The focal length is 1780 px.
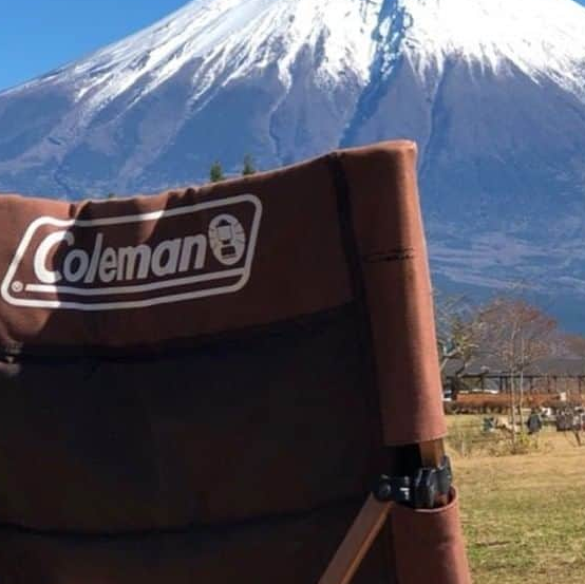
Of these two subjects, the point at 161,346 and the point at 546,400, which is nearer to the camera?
the point at 161,346

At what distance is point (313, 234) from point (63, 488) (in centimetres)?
54

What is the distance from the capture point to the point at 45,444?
275cm

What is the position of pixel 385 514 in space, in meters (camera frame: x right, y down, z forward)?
(0.14, 0.32, 2.58)

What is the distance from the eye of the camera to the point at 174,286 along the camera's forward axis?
9.00ft

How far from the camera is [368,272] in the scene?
2625 millimetres

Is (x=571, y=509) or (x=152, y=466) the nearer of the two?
(x=152, y=466)

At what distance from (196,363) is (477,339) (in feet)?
173

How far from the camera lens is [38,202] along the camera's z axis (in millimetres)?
2887

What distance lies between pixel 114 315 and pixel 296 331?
0.29 m

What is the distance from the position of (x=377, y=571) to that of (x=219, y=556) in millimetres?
236

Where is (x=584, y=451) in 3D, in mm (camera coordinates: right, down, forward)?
(4621, 2523, 28016)

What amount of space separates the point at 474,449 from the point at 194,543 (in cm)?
2734

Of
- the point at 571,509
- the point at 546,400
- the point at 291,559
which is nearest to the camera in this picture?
the point at 291,559

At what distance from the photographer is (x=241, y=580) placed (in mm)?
2634

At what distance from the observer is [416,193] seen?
2.57m

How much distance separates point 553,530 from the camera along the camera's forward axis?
45.4 ft

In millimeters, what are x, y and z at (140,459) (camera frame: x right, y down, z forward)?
(-228, 253, 2701)

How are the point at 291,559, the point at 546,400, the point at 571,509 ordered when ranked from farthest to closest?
1. the point at 546,400
2. the point at 571,509
3. the point at 291,559

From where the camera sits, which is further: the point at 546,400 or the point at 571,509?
the point at 546,400

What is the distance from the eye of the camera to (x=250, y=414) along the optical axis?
266 cm

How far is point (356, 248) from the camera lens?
8.63 ft

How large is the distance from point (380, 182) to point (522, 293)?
72.5 m
